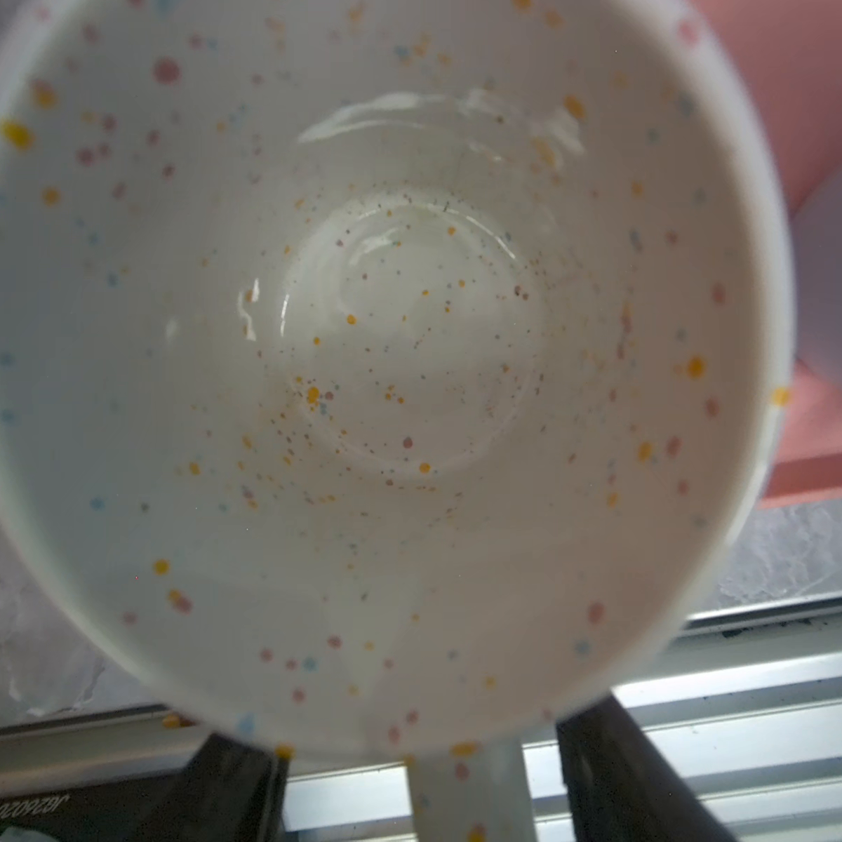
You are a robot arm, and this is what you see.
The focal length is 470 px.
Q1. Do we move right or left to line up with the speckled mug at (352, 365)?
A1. Left

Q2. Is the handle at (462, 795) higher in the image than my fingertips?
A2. No

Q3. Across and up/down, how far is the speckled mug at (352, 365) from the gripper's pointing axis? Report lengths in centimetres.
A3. 1.9 centimetres to the left; 3.9 centimetres up

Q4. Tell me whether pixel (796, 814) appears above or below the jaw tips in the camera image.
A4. Below

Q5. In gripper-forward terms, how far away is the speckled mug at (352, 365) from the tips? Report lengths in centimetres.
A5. Around 6.3 centimetres

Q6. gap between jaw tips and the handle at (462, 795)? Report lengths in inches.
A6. Around 1.1 inches

